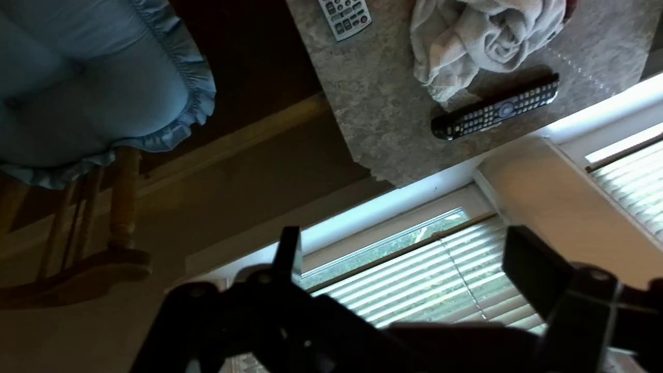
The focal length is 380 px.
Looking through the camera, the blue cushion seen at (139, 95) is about 57 centimeters away.
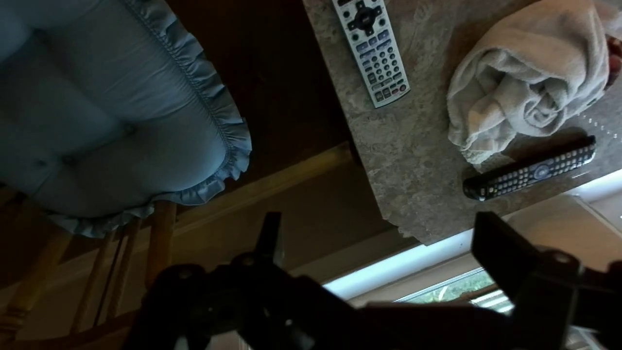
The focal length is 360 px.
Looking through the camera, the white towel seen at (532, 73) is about 42 centimeters away.
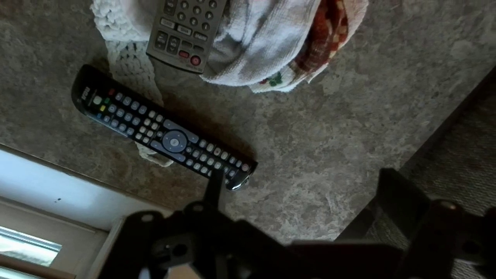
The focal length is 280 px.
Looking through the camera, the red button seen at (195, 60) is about 23 centimeters away.
